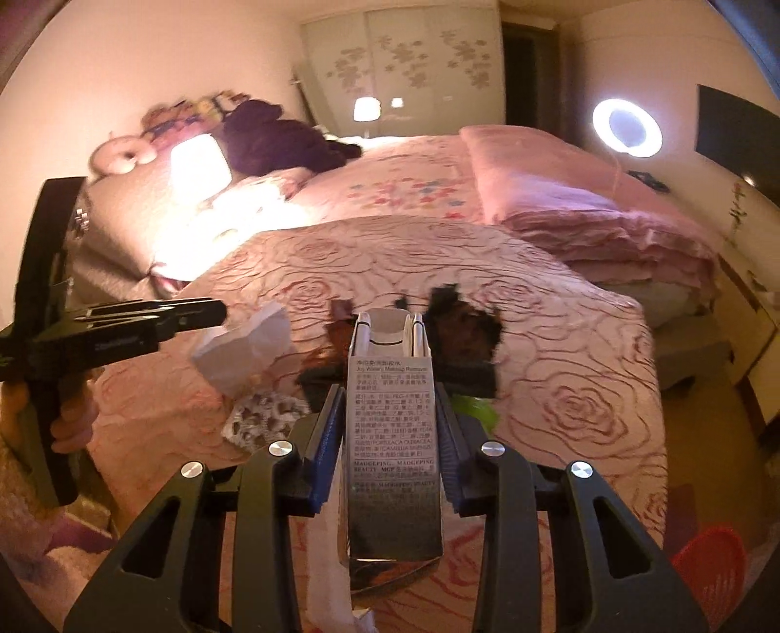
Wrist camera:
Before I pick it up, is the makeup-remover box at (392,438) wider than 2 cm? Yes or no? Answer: yes
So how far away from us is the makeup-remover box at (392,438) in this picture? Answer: It's 9.4 cm away.
